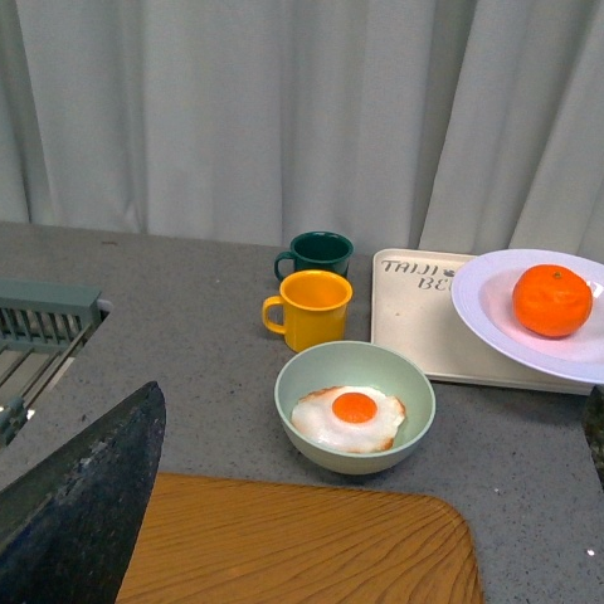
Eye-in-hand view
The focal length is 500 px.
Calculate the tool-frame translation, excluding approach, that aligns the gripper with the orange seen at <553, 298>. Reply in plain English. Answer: The gripper should go 21.4 cm right and 16.8 cm down.
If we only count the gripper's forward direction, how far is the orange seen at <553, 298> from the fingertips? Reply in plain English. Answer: Still 34.9 cm.
